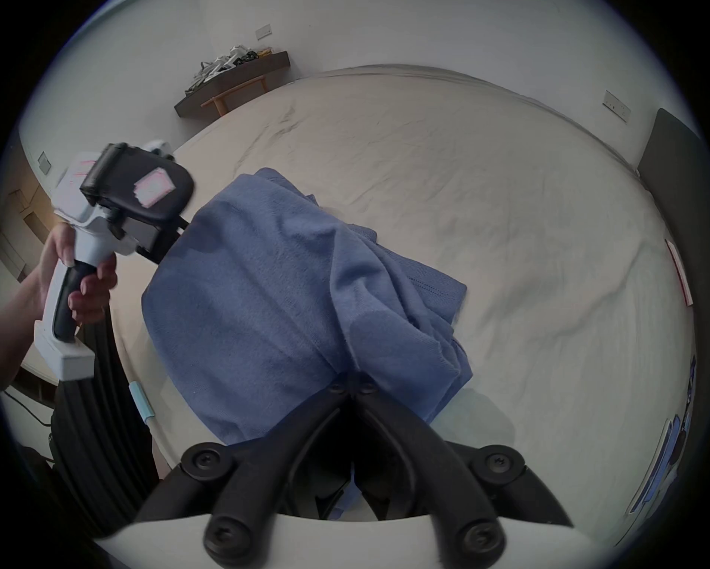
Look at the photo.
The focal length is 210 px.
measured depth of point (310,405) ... 75 millimetres
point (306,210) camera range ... 146 millimetres
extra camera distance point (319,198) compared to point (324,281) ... 70 millimetres
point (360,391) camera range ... 85 millimetres
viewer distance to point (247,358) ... 124 millimetres
